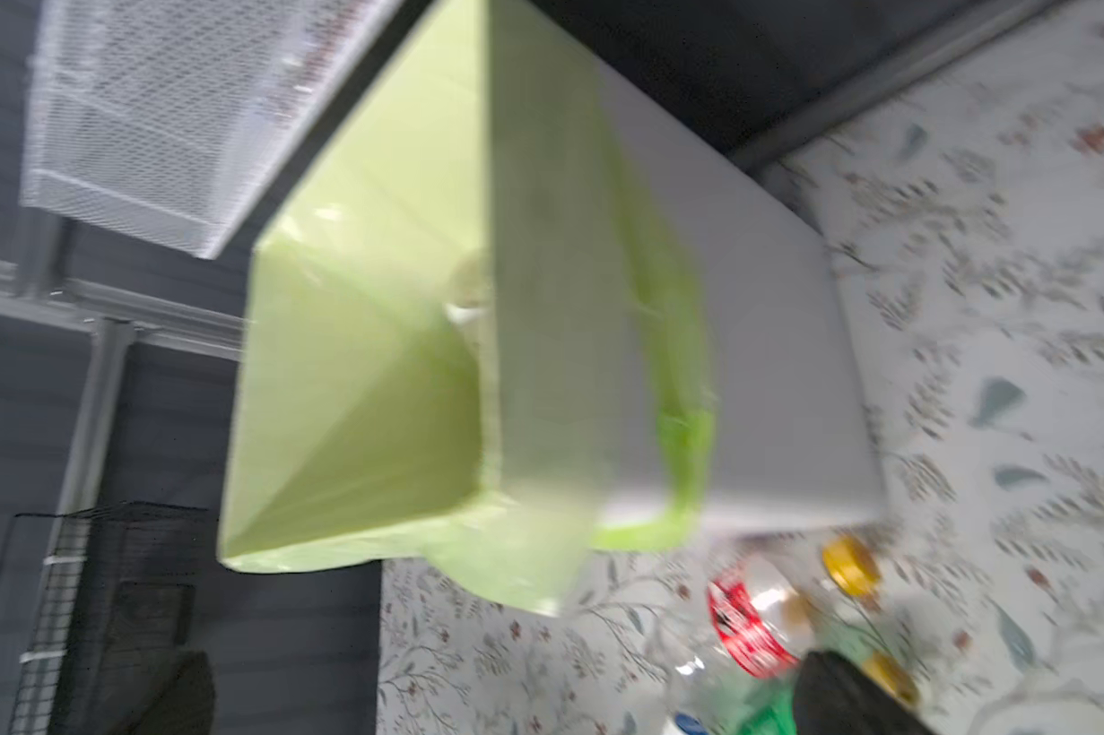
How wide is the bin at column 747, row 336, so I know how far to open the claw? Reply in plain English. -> About 224 mm.
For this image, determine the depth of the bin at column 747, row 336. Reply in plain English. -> Somewhere near 305 mm.
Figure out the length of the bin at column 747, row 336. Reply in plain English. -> close to 417 mm
